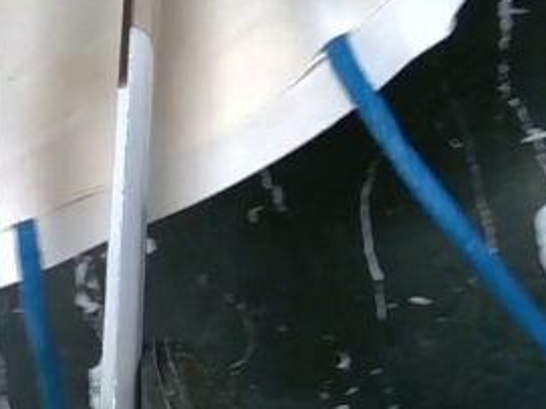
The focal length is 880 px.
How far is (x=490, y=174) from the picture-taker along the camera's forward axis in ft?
0.728

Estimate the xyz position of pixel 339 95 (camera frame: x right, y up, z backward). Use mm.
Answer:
(11, 19, -163)

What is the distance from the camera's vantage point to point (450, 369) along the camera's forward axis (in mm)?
224

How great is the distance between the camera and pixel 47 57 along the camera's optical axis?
6.91 inches

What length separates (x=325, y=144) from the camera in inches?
9.36

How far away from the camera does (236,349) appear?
24.6 centimetres

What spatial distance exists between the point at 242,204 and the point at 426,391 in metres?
0.069

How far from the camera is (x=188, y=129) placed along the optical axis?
0.164 m

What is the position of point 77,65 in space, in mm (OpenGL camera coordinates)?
(-40, 28, -175)

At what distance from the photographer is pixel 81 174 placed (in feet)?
0.551

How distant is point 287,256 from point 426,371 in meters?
0.046

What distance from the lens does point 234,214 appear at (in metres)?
0.247

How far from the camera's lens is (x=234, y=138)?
0.535 feet

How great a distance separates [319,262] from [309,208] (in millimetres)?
15

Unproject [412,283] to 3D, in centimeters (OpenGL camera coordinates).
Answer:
(3.3, -2.0, -22.8)
